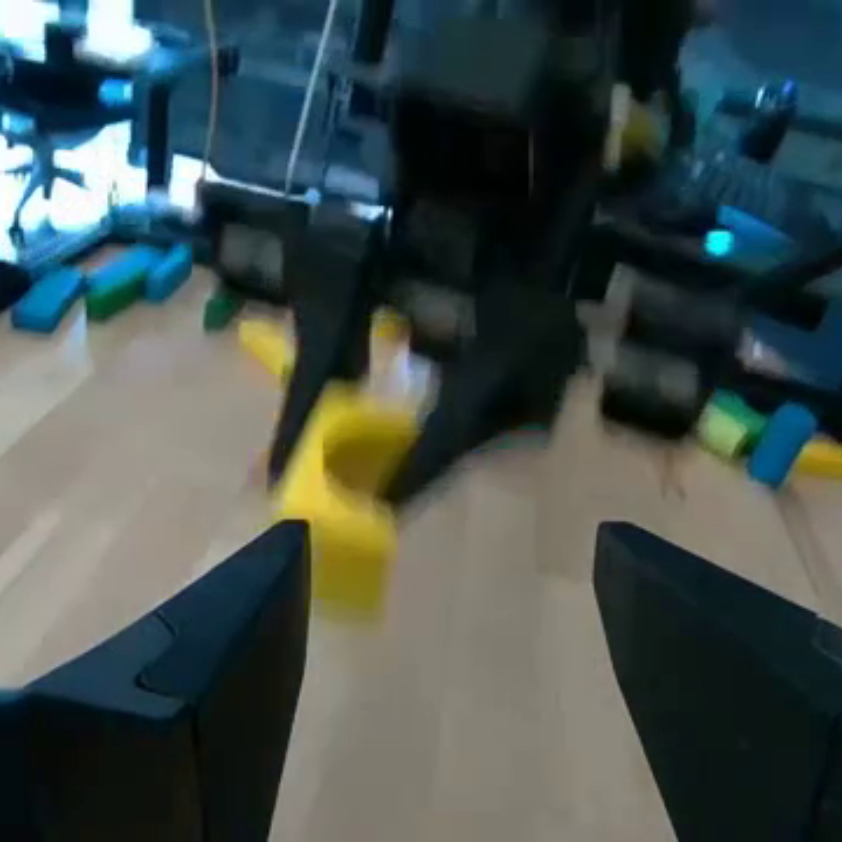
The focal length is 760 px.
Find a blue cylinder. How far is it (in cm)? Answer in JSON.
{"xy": [794, 424], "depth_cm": 56.7}
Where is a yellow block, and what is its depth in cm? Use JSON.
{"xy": [356, 436], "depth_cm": 20.5}
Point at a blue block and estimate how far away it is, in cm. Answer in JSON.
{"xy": [45, 302], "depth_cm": 57.5}
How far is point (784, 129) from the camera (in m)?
2.262
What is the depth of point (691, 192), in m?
0.968
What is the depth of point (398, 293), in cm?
25.2
